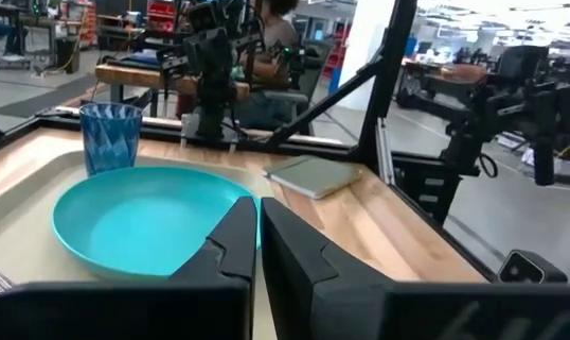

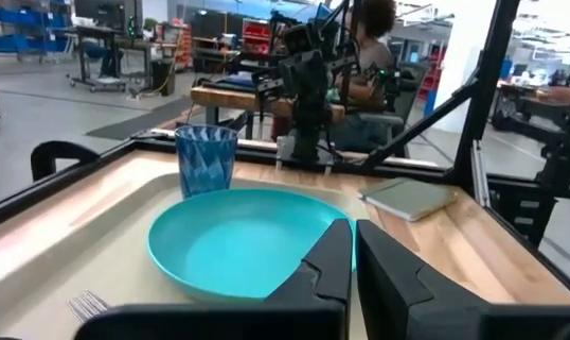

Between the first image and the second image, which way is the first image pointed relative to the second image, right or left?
Right
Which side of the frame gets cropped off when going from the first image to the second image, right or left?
Right
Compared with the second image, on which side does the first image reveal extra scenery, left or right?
Right
